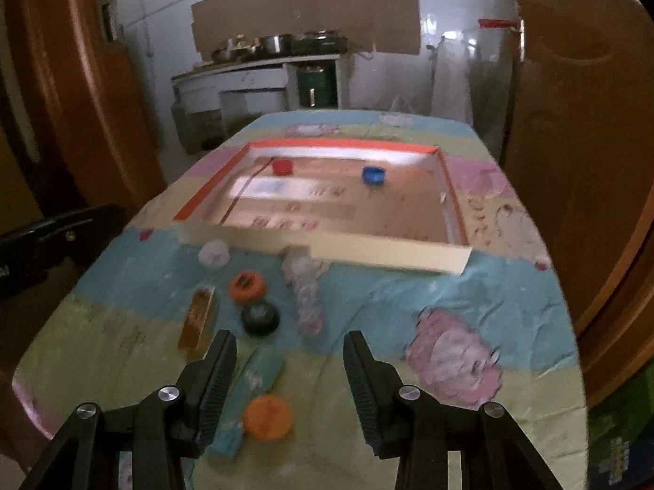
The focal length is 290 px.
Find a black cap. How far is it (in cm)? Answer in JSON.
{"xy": [260, 317], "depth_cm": 21.6}
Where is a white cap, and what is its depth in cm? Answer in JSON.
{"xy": [214, 253], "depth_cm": 28.0}
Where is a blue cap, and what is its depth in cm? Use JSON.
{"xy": [374, 174], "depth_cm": 33.9}
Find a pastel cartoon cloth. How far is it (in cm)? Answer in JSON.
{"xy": [462, 316], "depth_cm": 20.0}
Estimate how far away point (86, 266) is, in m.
0.324
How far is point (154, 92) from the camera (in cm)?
226.9
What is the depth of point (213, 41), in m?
1.834
